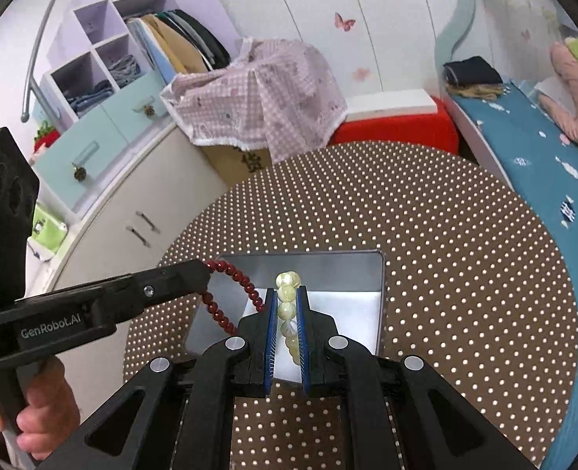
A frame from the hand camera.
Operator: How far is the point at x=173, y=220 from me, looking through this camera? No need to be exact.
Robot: approx. 92 cm
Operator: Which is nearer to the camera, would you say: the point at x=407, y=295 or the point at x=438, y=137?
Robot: the point at x=407, y=295
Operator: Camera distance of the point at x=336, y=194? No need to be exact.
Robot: approx. 31 cm
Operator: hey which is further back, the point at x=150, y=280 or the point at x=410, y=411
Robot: the point at x=150, y=280
